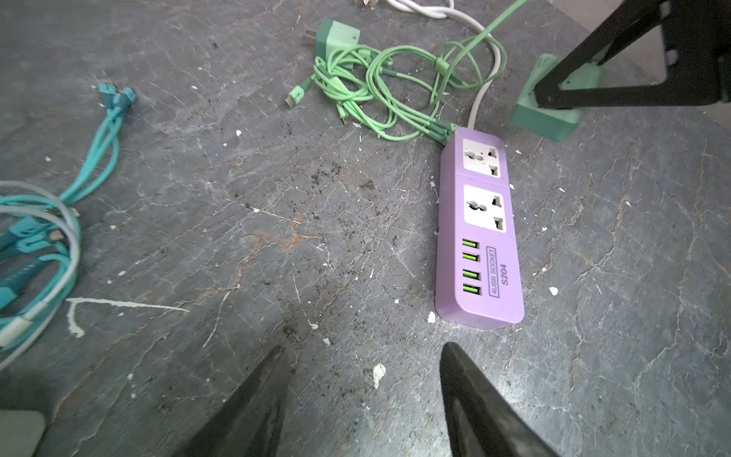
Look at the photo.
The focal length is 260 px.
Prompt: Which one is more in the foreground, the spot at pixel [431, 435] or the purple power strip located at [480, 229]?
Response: The spot at pixel [431, 435], it seems.

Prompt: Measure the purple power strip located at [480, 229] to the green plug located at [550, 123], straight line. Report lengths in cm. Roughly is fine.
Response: 8 cm

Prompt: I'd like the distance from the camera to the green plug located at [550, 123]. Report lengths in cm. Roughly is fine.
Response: I'd estimate 18 cm.

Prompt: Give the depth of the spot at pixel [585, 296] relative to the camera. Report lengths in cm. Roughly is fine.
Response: Its depth is about 22 cm.

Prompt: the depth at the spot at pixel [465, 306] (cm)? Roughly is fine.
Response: Its depth is about 16 cm.

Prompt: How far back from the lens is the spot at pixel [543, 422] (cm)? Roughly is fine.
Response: Roughly 17 cm from the viewpoint.

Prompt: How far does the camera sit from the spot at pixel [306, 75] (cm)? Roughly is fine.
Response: About 28 cm.

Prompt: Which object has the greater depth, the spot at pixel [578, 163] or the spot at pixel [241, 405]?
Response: Looks like the spot at pixel [578, 163].

